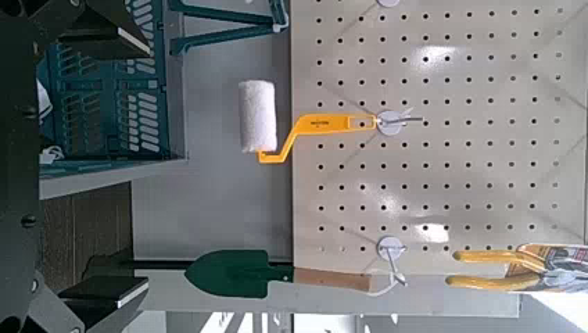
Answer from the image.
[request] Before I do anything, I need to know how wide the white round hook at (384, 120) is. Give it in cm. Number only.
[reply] 3.2
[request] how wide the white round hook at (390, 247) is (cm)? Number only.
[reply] 3.5
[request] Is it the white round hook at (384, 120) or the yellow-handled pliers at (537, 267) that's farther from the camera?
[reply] white round hook
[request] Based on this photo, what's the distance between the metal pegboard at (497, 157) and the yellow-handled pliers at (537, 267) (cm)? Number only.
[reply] 14.9
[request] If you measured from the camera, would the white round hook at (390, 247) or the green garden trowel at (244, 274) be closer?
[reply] green garden trowel
